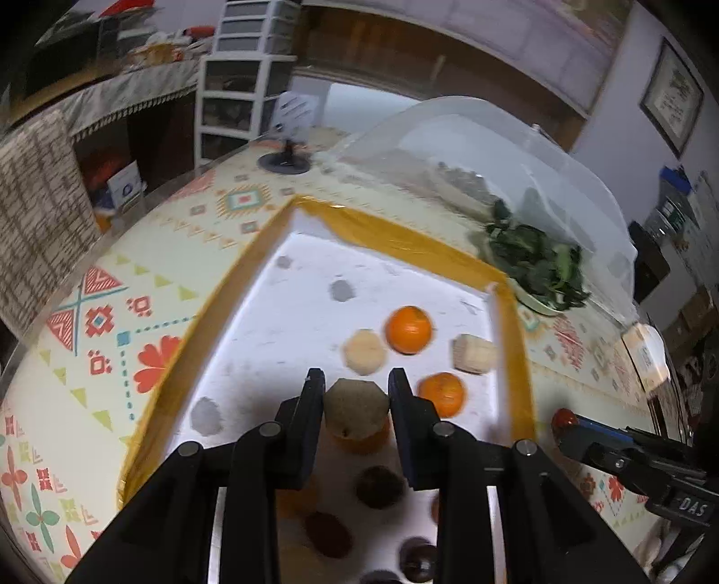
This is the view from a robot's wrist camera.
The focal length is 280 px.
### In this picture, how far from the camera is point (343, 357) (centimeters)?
About 19.6 centimeters

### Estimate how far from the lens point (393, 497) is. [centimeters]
About 14.0 centimeters

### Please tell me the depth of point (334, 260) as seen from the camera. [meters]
About 0.256 meters

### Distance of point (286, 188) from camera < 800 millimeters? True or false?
True

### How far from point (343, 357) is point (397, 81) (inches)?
About 58.1 inches

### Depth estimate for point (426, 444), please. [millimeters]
About 73 millimeters

